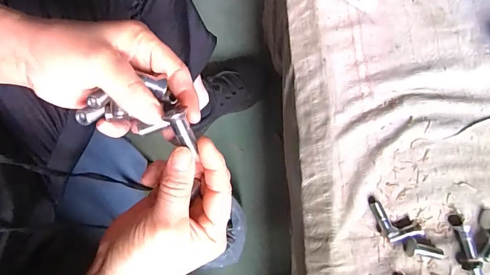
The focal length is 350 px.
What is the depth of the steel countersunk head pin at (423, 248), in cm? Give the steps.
Edges: (403, 246), (442, 250)
Physical size ≈ 4.2 cm
Apparent size = sqrt((442 - 403)^2 + (250 - 246)^2) = 39 px
Depth = focal length * physical size / apparent size = 350 * 4.2 / 39 = 37.7 cm
